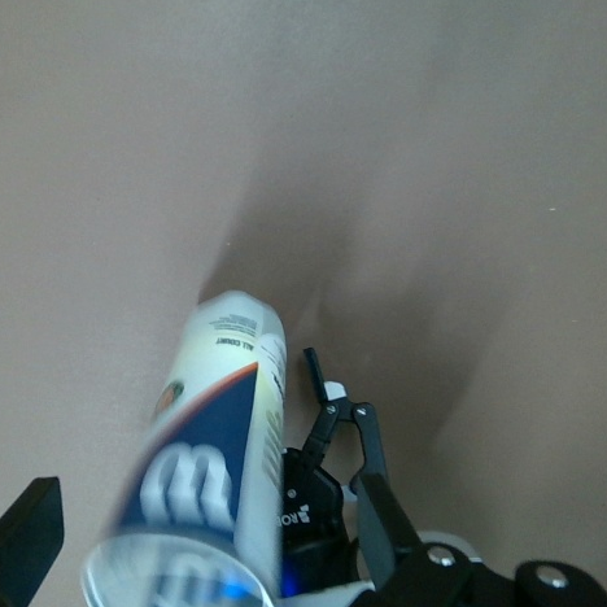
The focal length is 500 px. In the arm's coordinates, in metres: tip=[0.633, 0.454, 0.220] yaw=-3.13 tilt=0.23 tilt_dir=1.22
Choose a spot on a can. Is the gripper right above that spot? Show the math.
Can: pixel (192, 537)
Spot straight below the gripper: (235, 355)
Offset right in the image ≈ -0.006 m
Offset up in the image ≈ -0.019 m
Image right, in the arm's axes = (cos(yaw), sin(yaw)) = (cos(-3.13), sin(-3.13)) = (-1.000, -0.012)
Image up, in the arm's axes = (-sin(yaw), cos(yaw)) = (0.012, -1.000)
Move = offset right × image right + offset up × image up = -0.006 × (-1.000, -0.012) + (-0.019) × (0.012, -1.000) = (0.006, 0.019) m
Goal = tip + move = (0.633, 0.454) + (0.006, 0.019) = (0.639, 0.473) m
Distance to move = √(0.006² + 0.019²) = 0.01992 m
Lined up (within 0.02 m)? 0.01992 < 0.02, so yes
